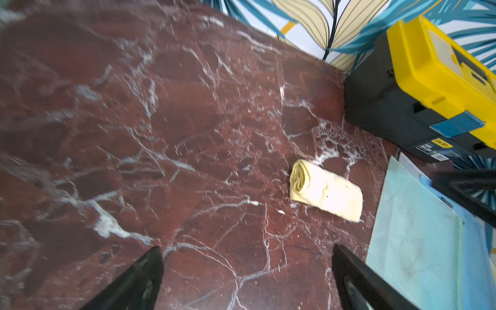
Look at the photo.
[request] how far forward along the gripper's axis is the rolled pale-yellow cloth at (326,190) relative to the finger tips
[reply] Along the tool axis, the rolled pale-yellow cloth at (326,190) sits beyond the tool tip by 0.183 m.
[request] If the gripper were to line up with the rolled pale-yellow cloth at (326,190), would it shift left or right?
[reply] In this image, the rolled pale-yellow cloth at (326,190) sits on the gripper's right.
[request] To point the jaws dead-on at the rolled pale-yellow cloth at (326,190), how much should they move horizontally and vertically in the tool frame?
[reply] To center the rolled pale-yellow cloth at (326,190) on the tool axis, the gripper moves 0.139 m right and 0.102 m down.
